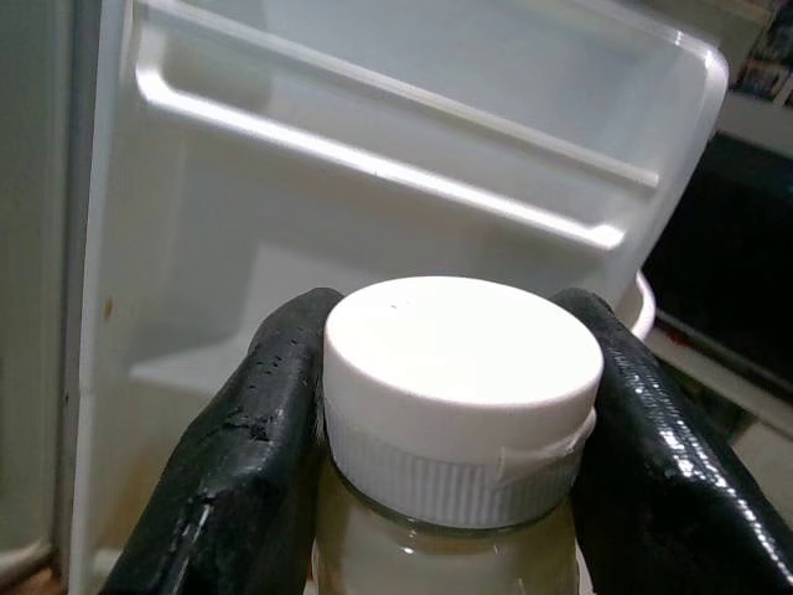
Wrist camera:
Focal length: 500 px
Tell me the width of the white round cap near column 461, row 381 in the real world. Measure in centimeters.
about 3.4 centimeters
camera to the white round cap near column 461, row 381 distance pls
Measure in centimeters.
about 5.8 centimeters
